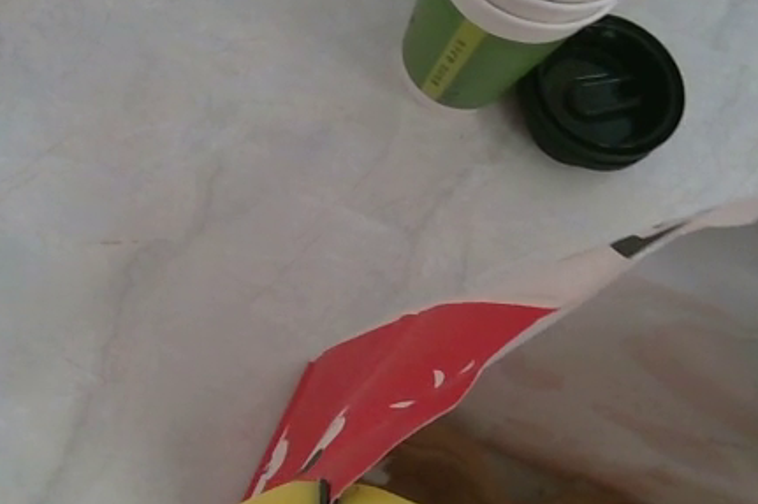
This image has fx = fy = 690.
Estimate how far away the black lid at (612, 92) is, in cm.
39.6
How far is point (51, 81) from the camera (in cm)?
36.0
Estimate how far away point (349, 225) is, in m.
0.37
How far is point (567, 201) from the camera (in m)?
0.40
